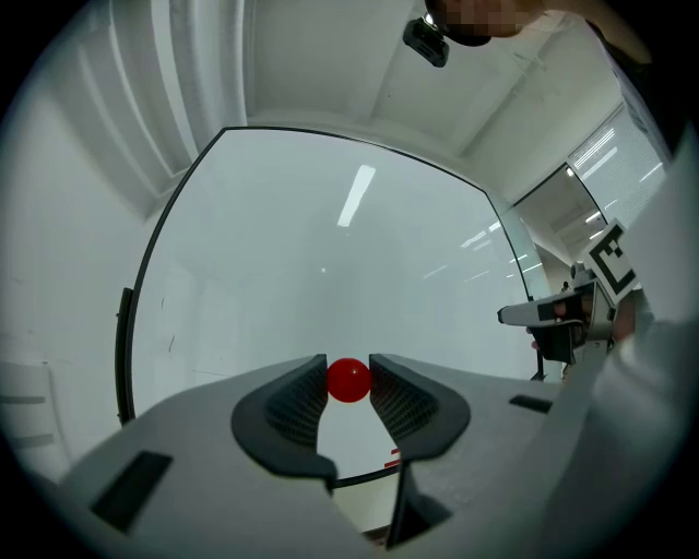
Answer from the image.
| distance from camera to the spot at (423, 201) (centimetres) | 45.1 |
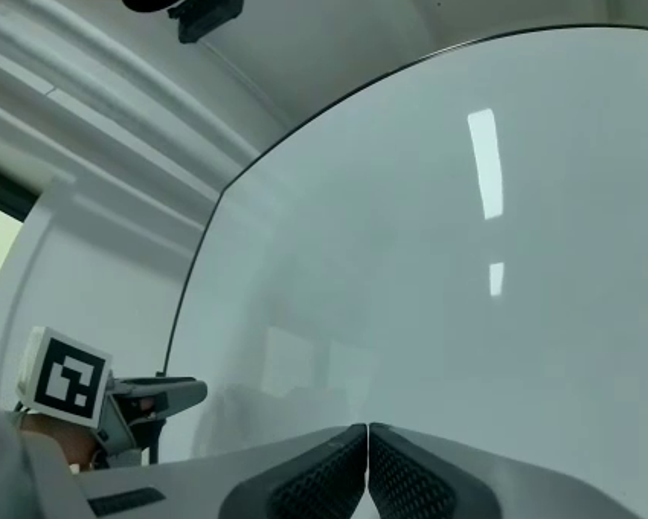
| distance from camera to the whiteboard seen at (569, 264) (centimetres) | 9.6 |
